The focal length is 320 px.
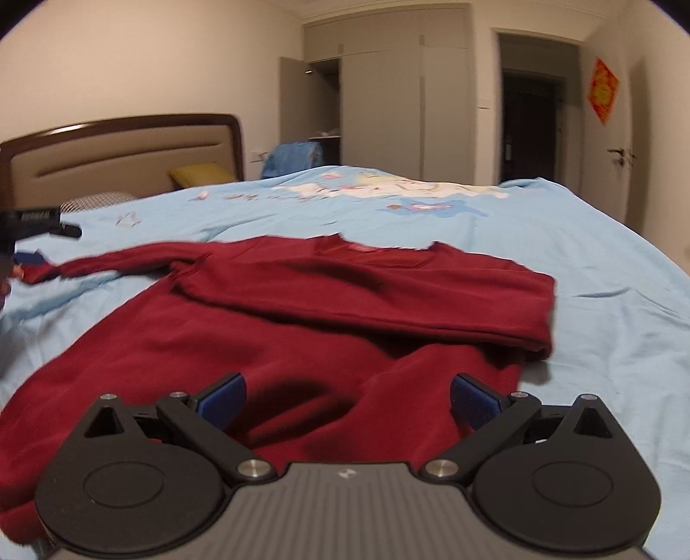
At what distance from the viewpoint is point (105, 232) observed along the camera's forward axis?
24.74 inches

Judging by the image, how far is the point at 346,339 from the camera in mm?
234

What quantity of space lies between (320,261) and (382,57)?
3.110m

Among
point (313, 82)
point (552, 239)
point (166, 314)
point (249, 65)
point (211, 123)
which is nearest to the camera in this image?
point (166, 314)

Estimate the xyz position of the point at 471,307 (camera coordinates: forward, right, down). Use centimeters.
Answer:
(25.2, 10.2, 0.9)

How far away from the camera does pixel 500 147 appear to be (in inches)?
94.60

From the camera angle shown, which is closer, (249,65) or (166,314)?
(166,314)

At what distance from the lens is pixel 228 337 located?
0.226 m

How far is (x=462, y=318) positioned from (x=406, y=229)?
13.98 inches

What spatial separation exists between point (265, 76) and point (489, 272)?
3.119 m

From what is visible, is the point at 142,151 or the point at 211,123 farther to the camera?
the point at 211,123

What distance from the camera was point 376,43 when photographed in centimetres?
239.6

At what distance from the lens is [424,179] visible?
2.757 m

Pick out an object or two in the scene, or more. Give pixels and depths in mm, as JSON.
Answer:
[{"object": "brown headboard", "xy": [130, 151], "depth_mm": 1431}, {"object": "light blue bed sheet", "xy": [604, 276], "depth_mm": 333}, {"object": "yellow pillow", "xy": [201, 175], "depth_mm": 1741}]

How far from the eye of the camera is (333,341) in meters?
0.232

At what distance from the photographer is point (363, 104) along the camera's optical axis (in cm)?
271.4

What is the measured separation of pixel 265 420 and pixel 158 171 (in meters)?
2.039

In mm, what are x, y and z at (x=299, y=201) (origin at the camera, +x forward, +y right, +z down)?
(947, -149, -290)
